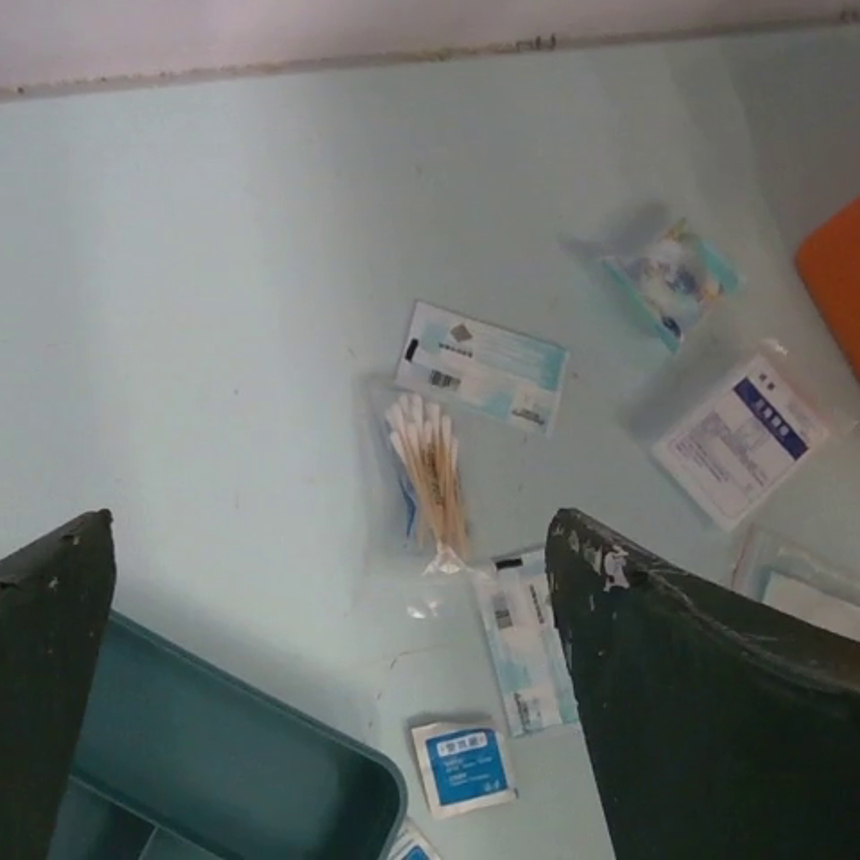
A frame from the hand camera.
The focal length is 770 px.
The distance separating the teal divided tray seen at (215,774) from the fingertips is 30.8 cm.
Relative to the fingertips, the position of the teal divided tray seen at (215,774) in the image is lower.
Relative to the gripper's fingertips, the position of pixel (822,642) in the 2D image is lower.
